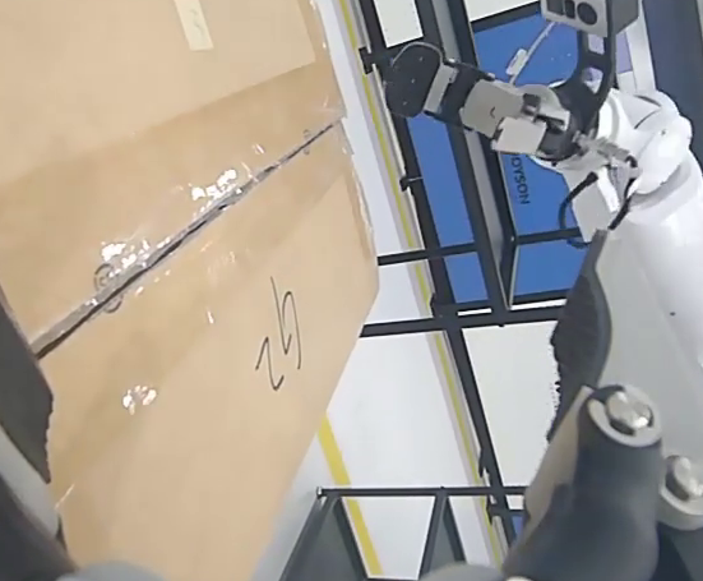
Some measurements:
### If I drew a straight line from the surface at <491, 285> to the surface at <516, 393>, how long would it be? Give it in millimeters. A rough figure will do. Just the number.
2687

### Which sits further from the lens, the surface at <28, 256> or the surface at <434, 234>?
surface at <434, 234>

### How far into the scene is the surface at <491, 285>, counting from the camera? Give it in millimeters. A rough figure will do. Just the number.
1086

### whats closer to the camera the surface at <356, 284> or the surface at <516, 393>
surface at <356, 284>

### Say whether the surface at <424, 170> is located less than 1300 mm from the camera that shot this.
no

